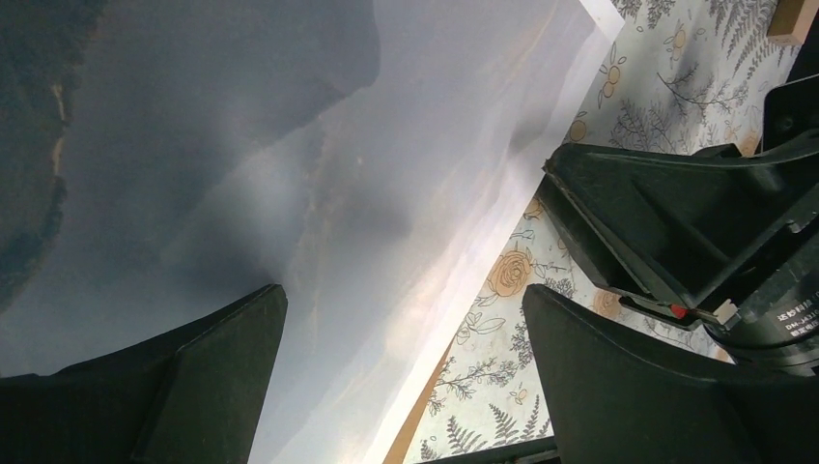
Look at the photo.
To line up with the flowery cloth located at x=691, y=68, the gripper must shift right.
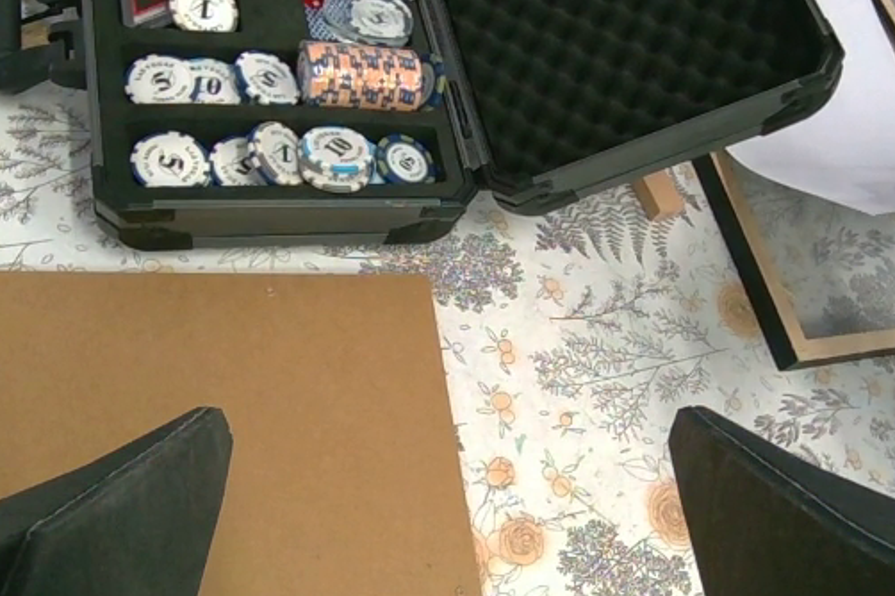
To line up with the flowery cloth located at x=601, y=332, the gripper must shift right.
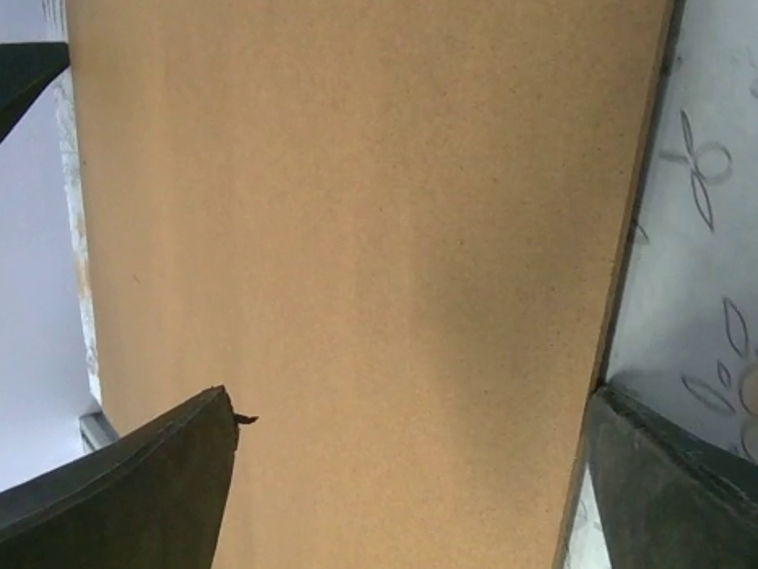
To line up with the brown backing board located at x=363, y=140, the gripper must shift left.
